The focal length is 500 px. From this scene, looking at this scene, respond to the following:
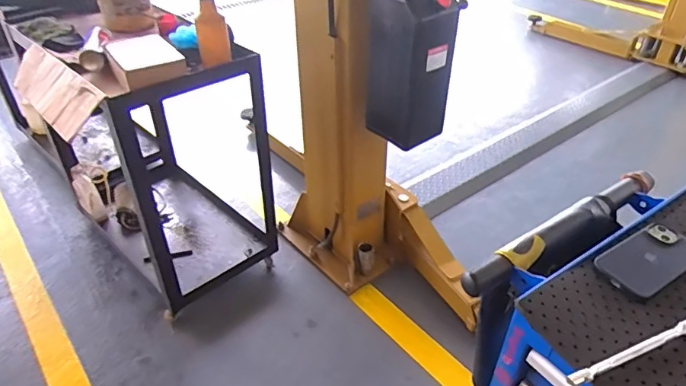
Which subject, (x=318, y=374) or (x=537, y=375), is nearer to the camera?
(x=537, y=375)

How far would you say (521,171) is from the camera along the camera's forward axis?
2475mm

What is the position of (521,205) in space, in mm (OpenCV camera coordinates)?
(819, 56, 2248)

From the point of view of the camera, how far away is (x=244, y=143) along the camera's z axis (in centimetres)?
285.0

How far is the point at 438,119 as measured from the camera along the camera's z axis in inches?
57.25

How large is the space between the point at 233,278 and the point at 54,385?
648 mm

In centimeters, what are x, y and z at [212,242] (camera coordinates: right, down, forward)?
(-51.5, 19.8, 200.7)

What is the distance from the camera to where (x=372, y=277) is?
189.7 cm

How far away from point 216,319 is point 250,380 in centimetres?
29.2

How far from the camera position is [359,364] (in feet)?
5.437

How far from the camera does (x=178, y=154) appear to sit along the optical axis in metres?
2.461

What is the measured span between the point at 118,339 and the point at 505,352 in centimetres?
149.4

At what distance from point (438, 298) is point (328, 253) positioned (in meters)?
0.458

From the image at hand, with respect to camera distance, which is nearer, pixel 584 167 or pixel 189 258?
pixel 189 258

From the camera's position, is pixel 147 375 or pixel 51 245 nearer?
pixel 147 375

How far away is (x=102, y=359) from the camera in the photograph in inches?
65.57

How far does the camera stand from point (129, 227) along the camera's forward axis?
2135 mm

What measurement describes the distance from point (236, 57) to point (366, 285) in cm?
94.2

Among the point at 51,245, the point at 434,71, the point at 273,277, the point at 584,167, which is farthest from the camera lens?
the point at 584,167

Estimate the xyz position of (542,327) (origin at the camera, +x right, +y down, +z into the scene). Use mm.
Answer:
(222, 150, 542)

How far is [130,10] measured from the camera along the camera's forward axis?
5.586 ft

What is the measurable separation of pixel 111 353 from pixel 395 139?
1175 mm

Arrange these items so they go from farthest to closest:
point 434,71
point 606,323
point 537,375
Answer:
point 434,71 → point 537,375 → point 606,323
